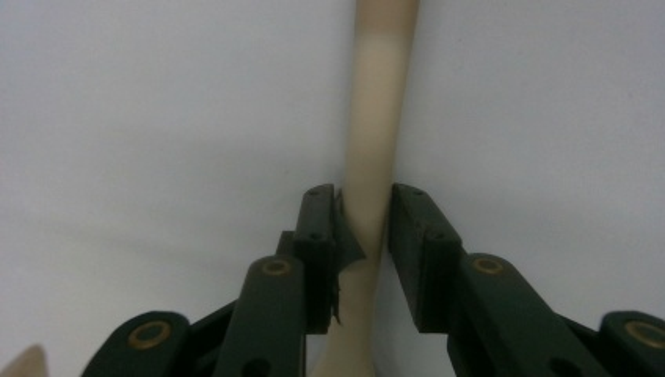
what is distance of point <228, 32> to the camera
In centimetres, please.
11.0
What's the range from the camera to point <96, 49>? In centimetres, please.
11.6
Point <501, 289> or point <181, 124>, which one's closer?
point <501, 289>
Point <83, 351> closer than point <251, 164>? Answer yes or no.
no
